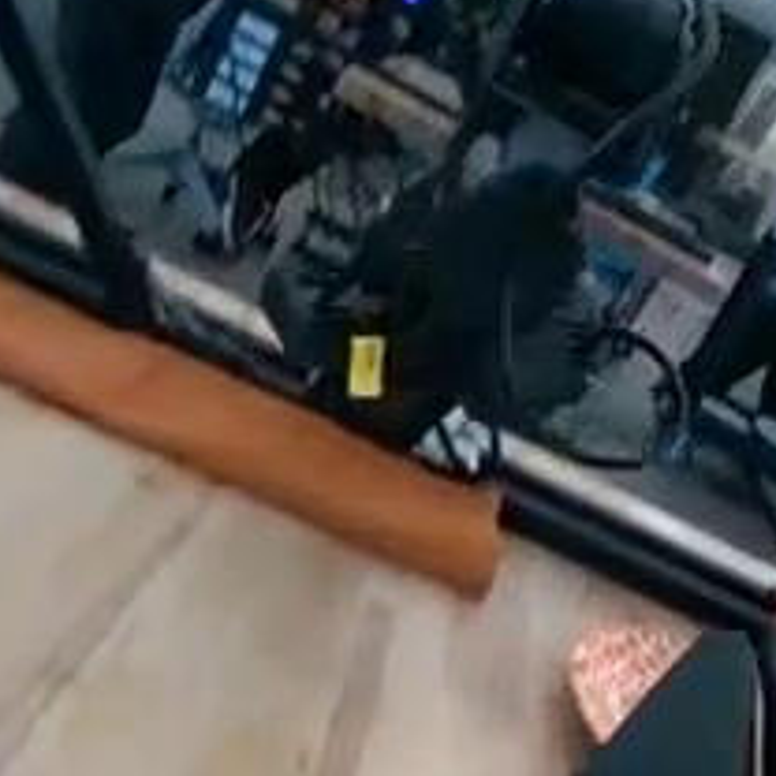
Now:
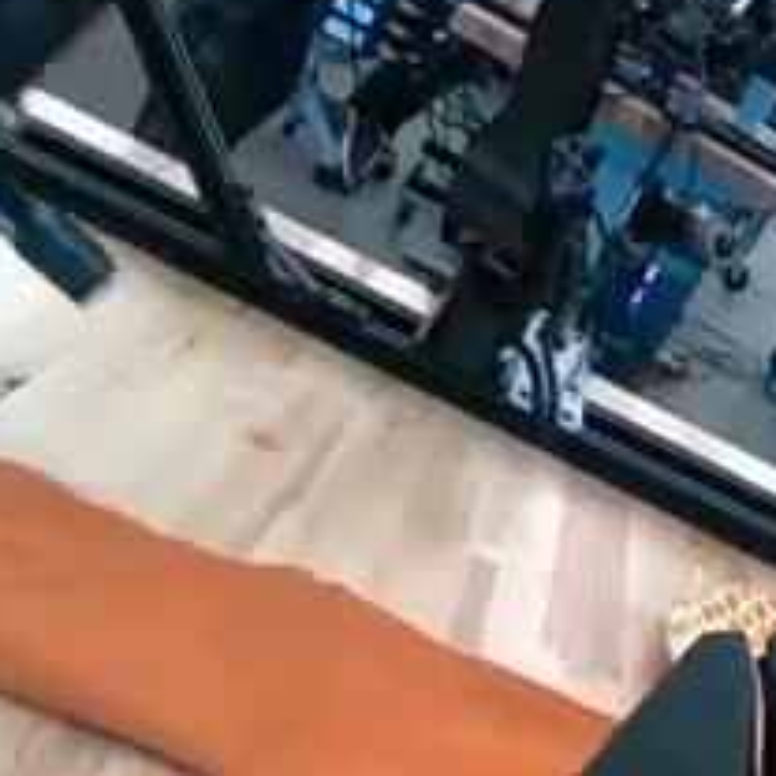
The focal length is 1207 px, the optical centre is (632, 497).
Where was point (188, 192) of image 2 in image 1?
[67, 237]
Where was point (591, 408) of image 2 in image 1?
[486, 455]
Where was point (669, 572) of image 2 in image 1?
[570, 615]
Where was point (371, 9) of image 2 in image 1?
[254, 74]
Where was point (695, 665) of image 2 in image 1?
on the gripper
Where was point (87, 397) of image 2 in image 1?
out of view
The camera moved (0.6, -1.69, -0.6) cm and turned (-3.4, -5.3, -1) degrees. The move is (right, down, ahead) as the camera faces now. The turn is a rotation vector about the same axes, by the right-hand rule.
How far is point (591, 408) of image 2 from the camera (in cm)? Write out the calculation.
Match in image 1: (486, 455)
Lens distortion: small
Without the rotation = (486, 455) rotated by (3.4, 5.3, 1) degrees = (599, 382)
Disparity in y = 382 − 408 = -26 px
Pixels from centre = 382 − 497 = -115 px
Depth = (focal length × move down − pixels from centre × move ahead) / disparity = (1207 × (-1.69) − (-115) × (-0.6)) / (-26) = (-2039.83 − 69) / (-26) = -2108.83 / (-26) = 81.1 cm
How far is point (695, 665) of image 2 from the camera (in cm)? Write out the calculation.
Match in image 1: it moves with the camera, so can't triangulate
Depth ≈ 9.6 cm
